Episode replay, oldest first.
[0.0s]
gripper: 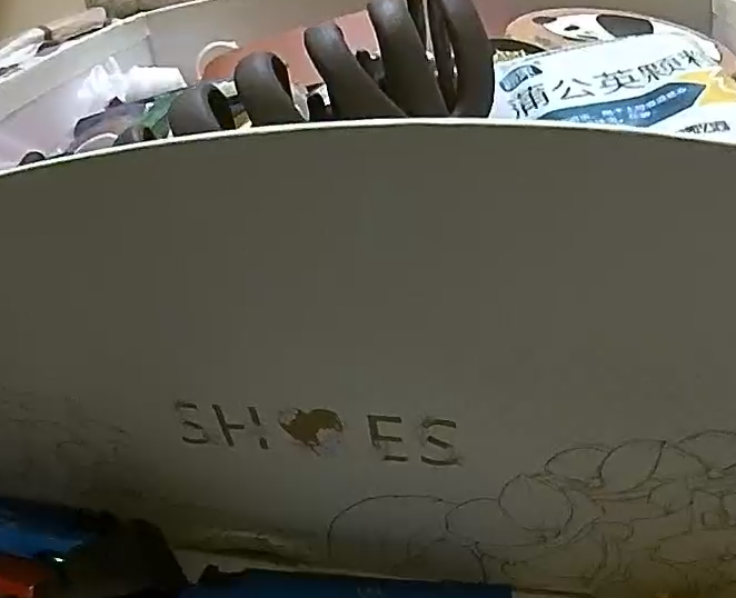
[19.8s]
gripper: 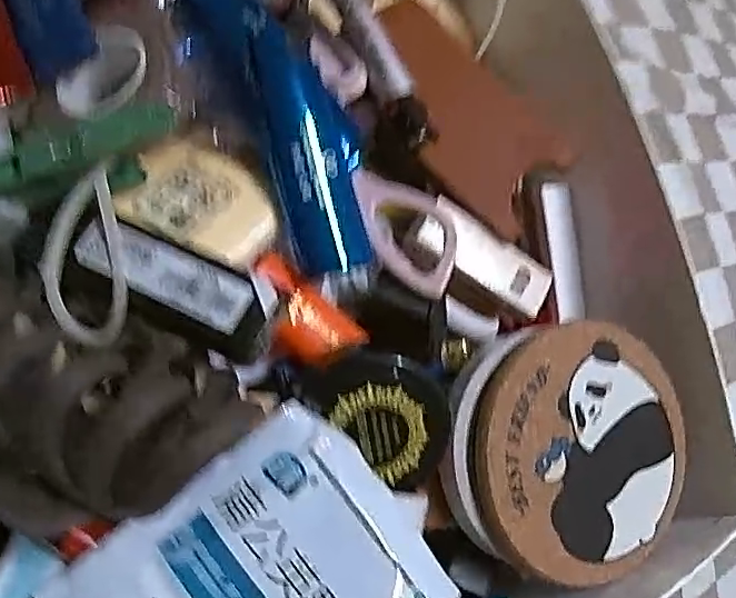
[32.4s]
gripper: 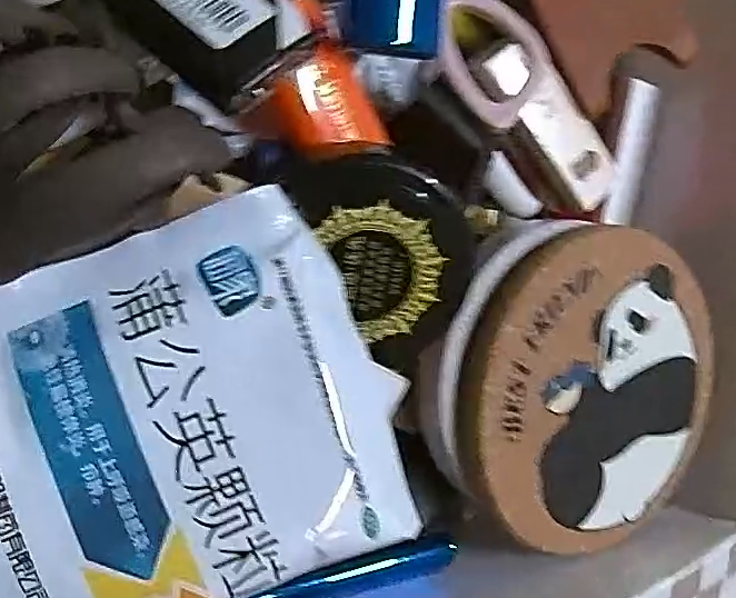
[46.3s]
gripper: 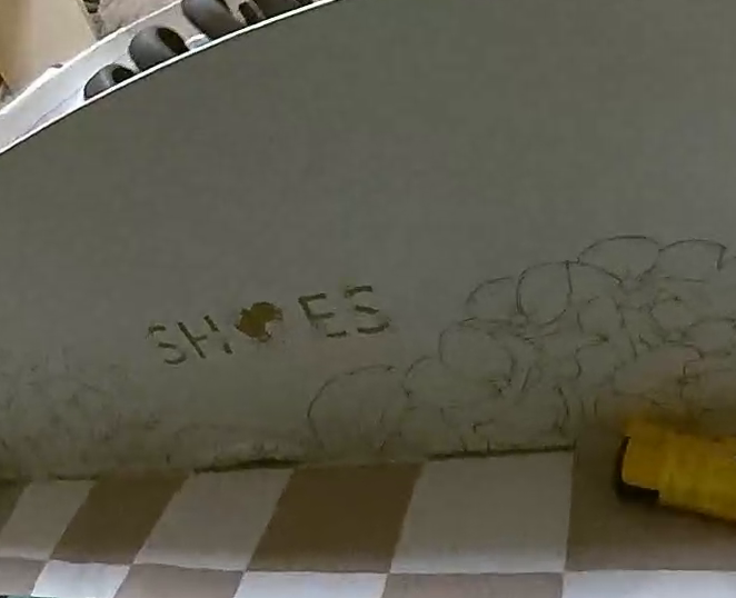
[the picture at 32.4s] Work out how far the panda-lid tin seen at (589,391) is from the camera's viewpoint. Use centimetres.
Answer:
17.7 cm.
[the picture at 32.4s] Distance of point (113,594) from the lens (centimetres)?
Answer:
9.4 cm.
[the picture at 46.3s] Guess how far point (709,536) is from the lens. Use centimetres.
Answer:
12.3 cm.
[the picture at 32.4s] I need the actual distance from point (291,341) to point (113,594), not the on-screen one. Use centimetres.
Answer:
4.9 cm.
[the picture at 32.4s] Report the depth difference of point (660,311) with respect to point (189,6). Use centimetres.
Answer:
8.1 cm.
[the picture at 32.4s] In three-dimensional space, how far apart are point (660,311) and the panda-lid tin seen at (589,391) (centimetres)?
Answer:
3.5 cm.
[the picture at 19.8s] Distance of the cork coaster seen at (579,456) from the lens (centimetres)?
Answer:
22.5 cm.
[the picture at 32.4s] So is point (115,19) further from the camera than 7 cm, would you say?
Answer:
Yes.
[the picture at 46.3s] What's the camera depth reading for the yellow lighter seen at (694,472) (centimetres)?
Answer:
12.8 cm.
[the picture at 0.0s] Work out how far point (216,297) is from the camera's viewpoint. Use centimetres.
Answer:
12.5 cm.
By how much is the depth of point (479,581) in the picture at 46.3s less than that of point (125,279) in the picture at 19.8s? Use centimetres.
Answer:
3.6 cm.
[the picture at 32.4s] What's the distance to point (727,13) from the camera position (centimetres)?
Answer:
20.0 cm.
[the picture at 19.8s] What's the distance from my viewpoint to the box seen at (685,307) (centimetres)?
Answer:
25.0 cm.
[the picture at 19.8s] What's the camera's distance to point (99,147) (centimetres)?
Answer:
17.0 cm.
